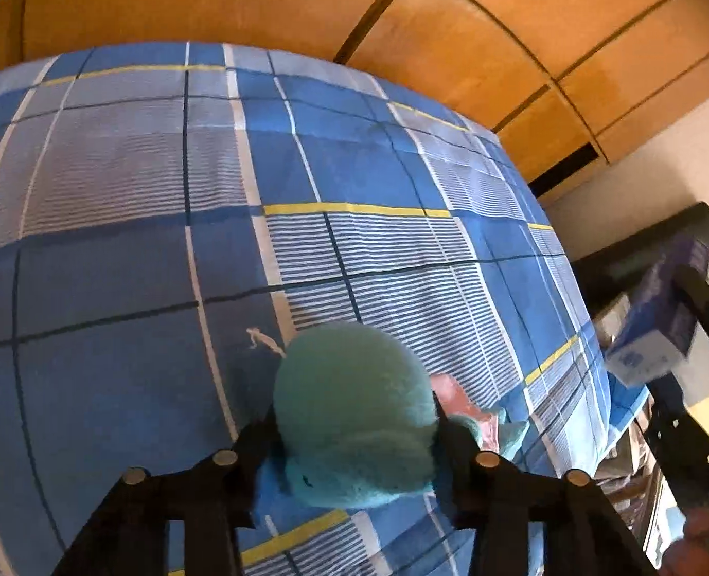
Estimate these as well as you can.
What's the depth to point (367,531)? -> Around 11.3 centimetres
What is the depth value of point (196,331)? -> Around 12.0 centimetres
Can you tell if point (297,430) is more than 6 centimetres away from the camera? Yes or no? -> Yes
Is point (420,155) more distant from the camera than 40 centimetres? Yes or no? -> No
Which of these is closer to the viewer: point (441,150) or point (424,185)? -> Point (424,185)
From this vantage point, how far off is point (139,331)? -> Around 10.7 centimetres
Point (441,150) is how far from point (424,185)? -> Around 8.8 centimetres
